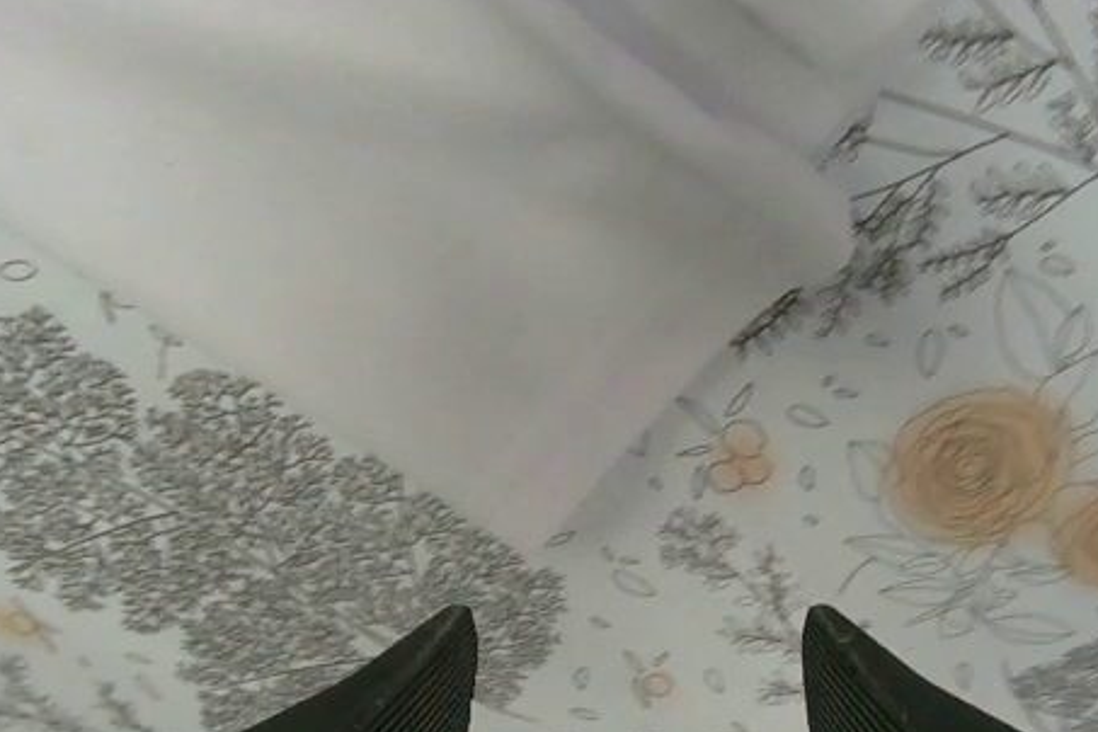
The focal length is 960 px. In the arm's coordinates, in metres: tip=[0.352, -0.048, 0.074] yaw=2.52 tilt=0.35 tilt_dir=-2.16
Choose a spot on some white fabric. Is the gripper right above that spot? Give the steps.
White fabric: at (323, 134)
Going straight down, the gripper lands at: (643, 443)
Gap right in the image ≈ -0.057 m
Gap up in the image ≈ 0.062 m
Image right, in the arm's axes = (cos(yaw), sin(yaw)) = (cos(2.52), sin(2.52)) = (-0.813, 0.582)
Image up, in the arm's axes = (-sin(yaw), cos(yaw)) = (-0.582, -0.813)
Move = gap right · image right + gap up · image up = -0.057 · (-0.813, 0.582) + 0.062 · (-0.582, -0.813) = (0.010, -0.084) m
Goal = tip + move = (0.352, -0.048) + (0.010, -0.084) = (0.362, -0.132) m
Distance to move = √(0.010² + (-0.084)²) = 0.085 m
Lined up (within 0.02 m)? 0.085 ≥ 0.02, so no
